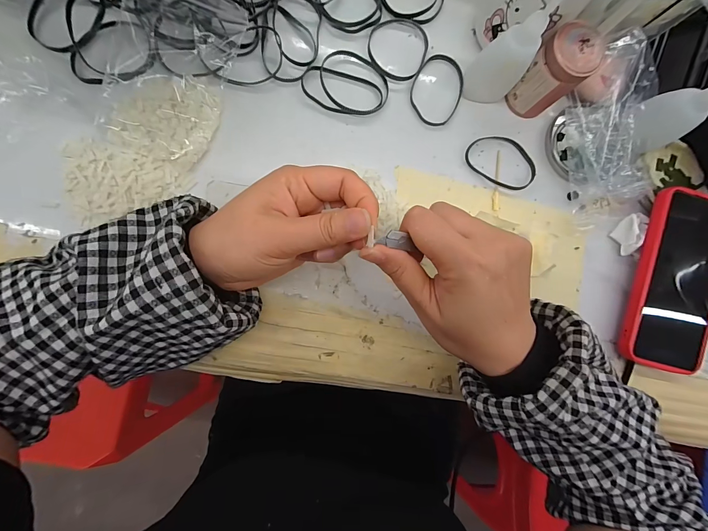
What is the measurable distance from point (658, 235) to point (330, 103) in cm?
32.4

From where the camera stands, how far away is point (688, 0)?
25.6 centimetres

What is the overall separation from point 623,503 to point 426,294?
21.6 cm

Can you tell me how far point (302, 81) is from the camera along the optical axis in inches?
10.71

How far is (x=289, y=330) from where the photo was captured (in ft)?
0.84

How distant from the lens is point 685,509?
218mm

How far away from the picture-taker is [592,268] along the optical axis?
31.3 centimetres

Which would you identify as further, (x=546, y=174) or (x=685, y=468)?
(x=546, y=174)

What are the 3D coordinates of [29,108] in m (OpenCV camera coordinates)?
(-0.257, -0.124, 0.243)

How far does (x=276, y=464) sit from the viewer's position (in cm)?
39.9

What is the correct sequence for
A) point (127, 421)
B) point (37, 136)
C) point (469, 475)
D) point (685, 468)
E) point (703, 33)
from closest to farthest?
1. point (685, 468)
2. point (37, 136)
3. point (703, 33)
4. point (127, 421)
5. point (469, 475)

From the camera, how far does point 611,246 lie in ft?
1.00

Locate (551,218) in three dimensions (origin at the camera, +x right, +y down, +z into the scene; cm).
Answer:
(19.2, -4.6, 29.8)

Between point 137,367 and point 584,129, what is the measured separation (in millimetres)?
424

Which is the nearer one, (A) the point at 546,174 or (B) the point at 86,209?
(B) the point at 86,209

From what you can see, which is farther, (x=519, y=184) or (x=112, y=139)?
(x=519, y=184)

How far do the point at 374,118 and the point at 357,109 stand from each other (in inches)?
0.68

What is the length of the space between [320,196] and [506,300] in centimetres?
12.8

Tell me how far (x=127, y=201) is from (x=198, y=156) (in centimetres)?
6.6

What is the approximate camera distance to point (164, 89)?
0.841 feet

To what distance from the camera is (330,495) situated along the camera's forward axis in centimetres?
39.8

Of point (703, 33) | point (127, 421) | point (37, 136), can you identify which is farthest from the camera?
point (127, 421)

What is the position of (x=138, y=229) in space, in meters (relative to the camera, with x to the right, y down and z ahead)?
(-0.139, -0.023, 0.198)
